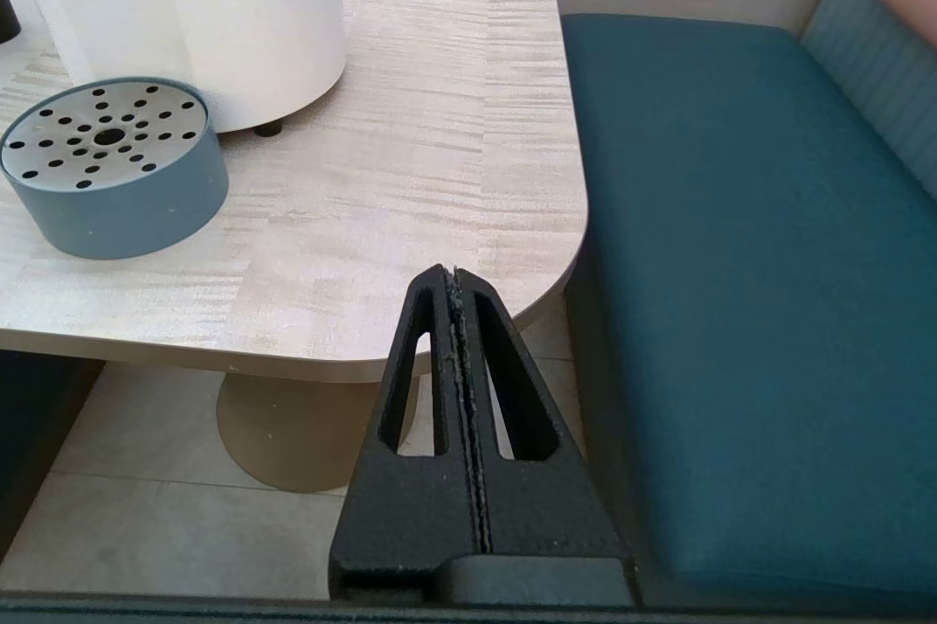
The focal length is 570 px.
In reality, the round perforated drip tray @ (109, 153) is 4.4 inches wide.
